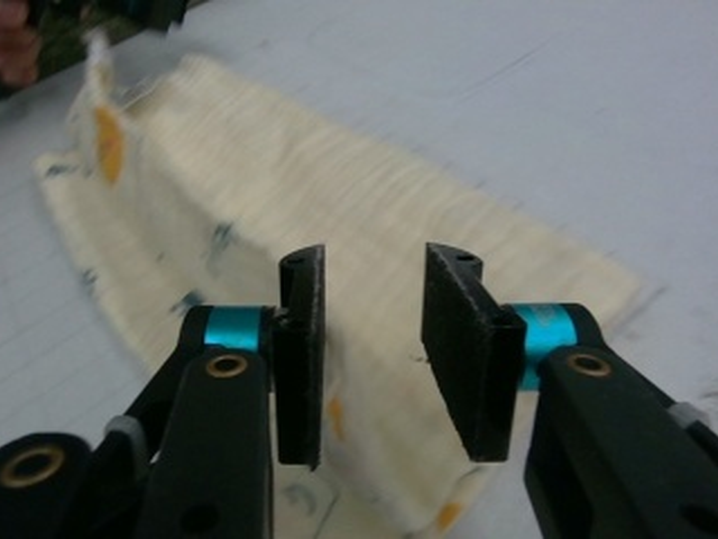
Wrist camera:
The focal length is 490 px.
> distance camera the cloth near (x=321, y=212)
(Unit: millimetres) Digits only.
215
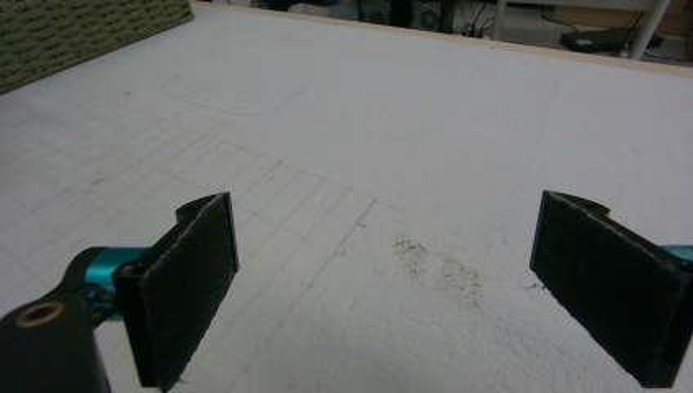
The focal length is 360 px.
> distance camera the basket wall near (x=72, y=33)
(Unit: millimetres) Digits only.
404
